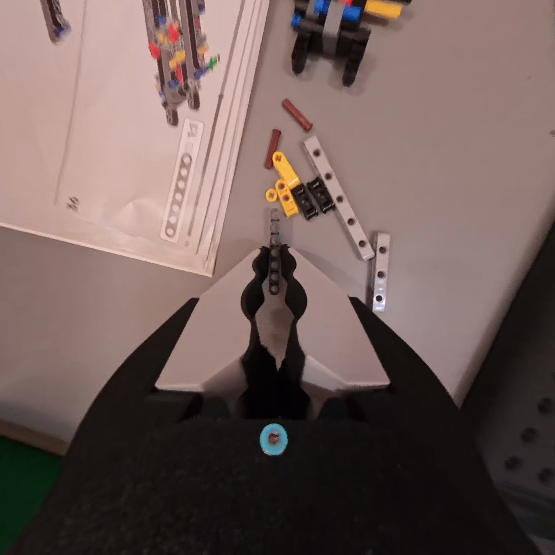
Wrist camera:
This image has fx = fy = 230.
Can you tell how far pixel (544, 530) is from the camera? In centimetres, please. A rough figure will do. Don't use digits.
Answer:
fifteen centimetres
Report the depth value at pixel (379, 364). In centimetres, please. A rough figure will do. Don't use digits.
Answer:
seven centimetres
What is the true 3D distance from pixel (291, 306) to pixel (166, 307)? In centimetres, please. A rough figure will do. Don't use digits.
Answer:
eleven centimetres
